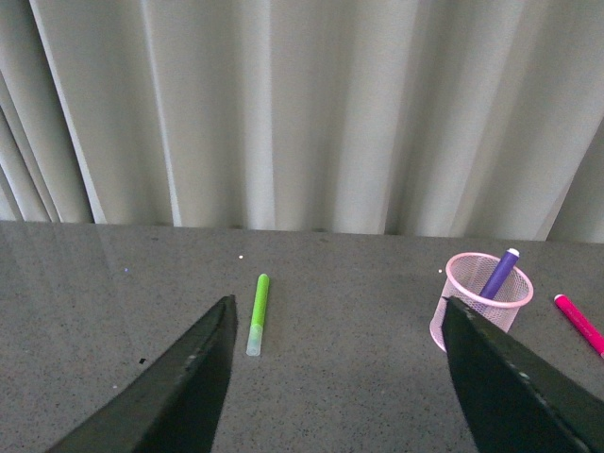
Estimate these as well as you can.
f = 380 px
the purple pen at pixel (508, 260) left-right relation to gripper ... Right.
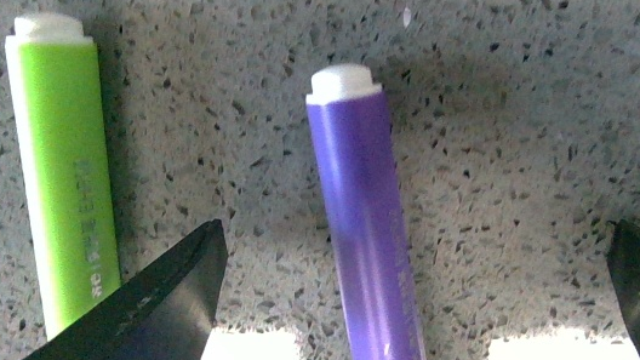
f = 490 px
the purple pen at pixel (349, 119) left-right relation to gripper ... Left.
